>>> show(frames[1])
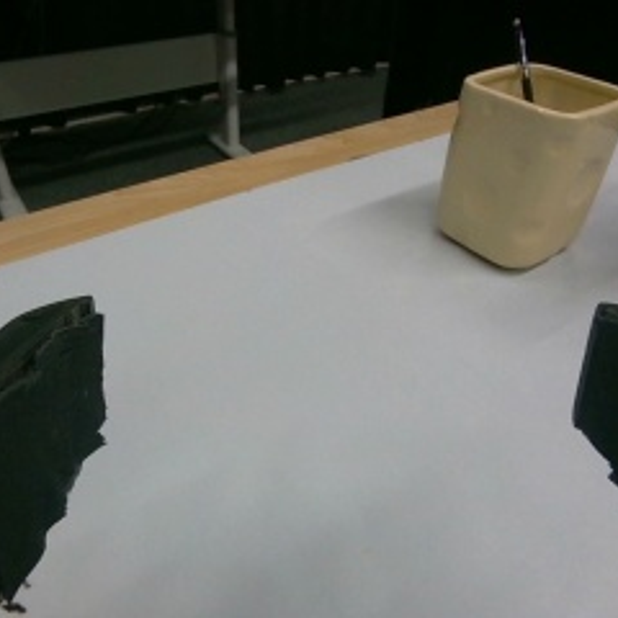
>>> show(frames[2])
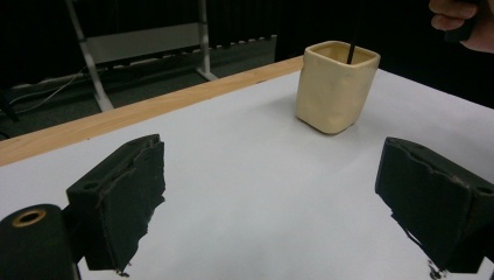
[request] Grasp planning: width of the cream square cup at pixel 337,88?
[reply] 3.9 inches
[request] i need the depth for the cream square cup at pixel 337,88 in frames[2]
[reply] 12.9 inches
